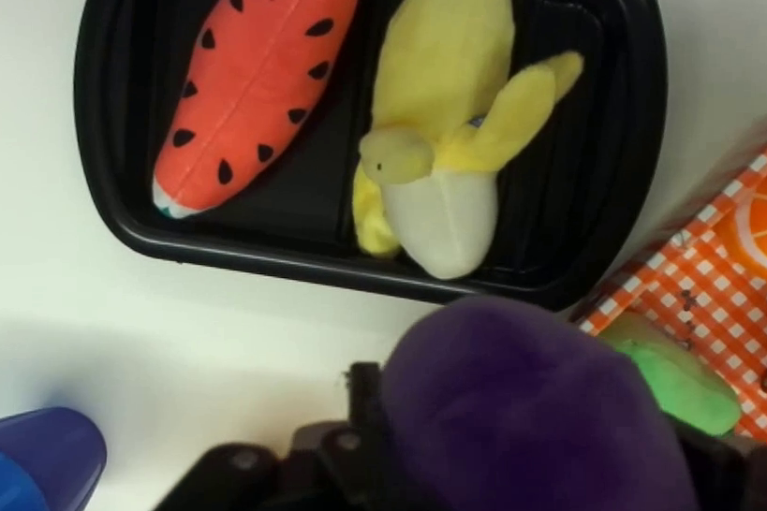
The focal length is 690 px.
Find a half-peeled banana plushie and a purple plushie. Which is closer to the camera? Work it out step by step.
Half-peeled banana plushie: pixel (461, 114), depth ≈ 26.9 cm
Purple plushie: pixel (531, 428), depth ≈ 12.3 cm
Comparison: 12.3 < 26.9
Answer: purple plushie
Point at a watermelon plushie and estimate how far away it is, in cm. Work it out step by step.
Pixel: (277, 22)
Edges: (188, 68), (308, 114)
Span in the image = sqrt((308 - 188)^2 + (114 - 68)^2) = 129 px
Actual span ≈ 5.3 cm
Depth = focal length * actual span / span in the image = 690 * 5.3 / 129 = 28.3 cm
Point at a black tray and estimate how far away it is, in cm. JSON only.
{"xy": [277, 233], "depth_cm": 34.6}
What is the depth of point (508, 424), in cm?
12.5
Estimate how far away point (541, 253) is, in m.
0.328
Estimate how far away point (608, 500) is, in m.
0.109
